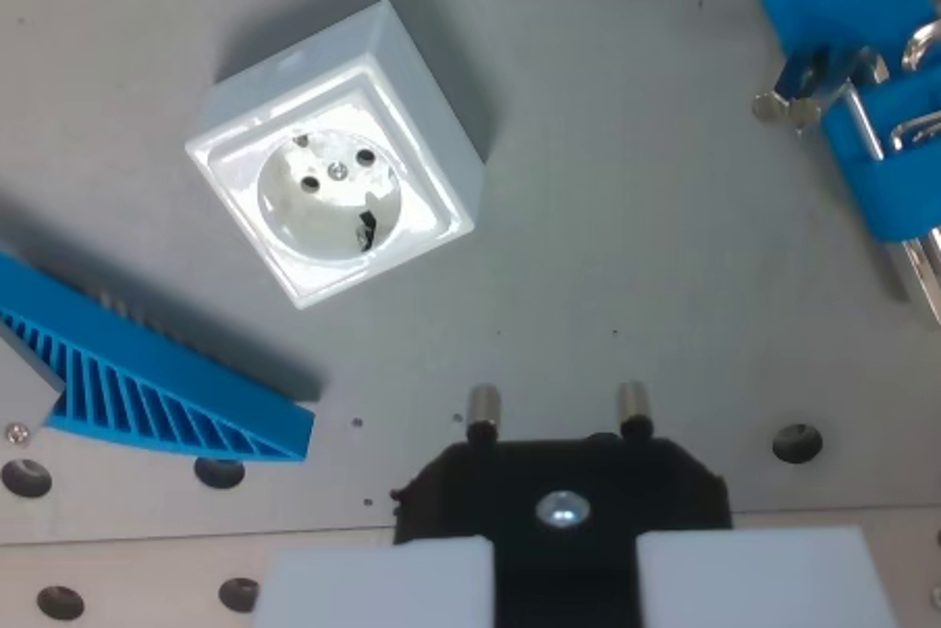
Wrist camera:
### Could you tell me the width of the white socket?
about 2.8 inches

### What's the camera's distance to the white socket?
about 14.4 inches

